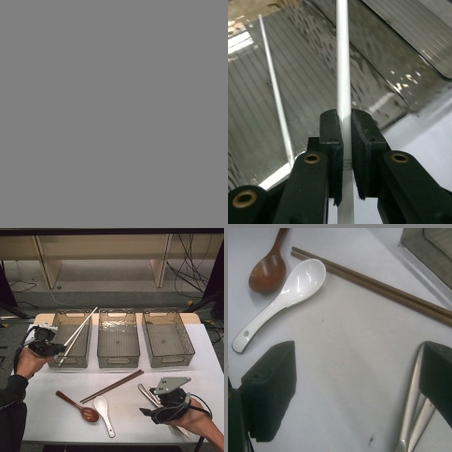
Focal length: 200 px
**Depth reading at the spot at column 239, row 174? Use a full sentence.**
Along the camera's viewing axis, the spot at column 239, row 174 is 0.195 m out.

**From the camera, how far is the spot at column 362, row 212? Use a full sentence.**
By my estimate, the spot at column 362, row 212 is 0.199 m from the camera.

**For this photo, is the spot at column 362, row 127 or the spot at column 447, row 152 closer to the camera? Use a full sentence.**
Weighing the spot at column 362, row 127 against the spot at column 447, row 152 for camera distance, the nearer is the spot at column 362, row 127.

**What is the depth value of the spot at column 329, row 62? Use a full sentence.**
The spot at column 329, row 62 appears at a camera distance of 0.249 m.

